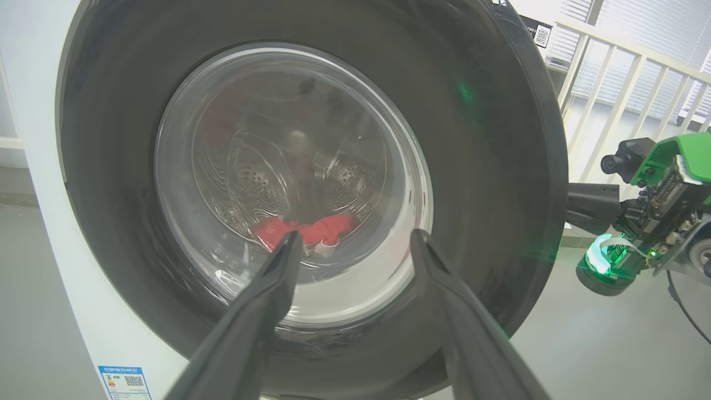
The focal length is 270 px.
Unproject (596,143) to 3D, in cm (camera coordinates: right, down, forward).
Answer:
(133.9, -39.1, 146.2)

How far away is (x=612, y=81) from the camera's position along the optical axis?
4.201ft

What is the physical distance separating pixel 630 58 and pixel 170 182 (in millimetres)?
1915

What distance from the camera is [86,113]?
0.244 meters

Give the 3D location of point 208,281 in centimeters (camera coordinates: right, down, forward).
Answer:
(-20.0, 9.1, 36.0)

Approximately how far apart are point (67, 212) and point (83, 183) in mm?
81

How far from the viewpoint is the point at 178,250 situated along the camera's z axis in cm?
34.3

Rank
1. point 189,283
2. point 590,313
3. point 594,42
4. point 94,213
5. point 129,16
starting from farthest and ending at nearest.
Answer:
point 594,42
point 590,313
point 189,283
point 94,213
point 129,16

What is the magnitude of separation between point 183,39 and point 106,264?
0.272 m

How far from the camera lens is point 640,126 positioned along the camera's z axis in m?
1.409

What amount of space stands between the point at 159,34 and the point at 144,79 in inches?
1.86

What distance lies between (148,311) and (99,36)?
1.009 ft

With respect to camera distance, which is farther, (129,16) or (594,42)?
(594,42)

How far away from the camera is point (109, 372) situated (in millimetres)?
416

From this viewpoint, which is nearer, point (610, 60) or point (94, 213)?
point (94, 213)

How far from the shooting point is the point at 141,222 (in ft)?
1.019

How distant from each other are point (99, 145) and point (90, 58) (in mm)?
81

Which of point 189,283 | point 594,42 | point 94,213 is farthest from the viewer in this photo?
point 594,42

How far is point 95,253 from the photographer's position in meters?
0.306

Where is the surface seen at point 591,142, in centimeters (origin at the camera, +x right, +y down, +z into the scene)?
(130.7, -39.6, 145.9)

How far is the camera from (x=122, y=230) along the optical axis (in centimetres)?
30.2

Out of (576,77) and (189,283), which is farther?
(576,77)

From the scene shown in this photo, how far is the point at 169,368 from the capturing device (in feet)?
1.412
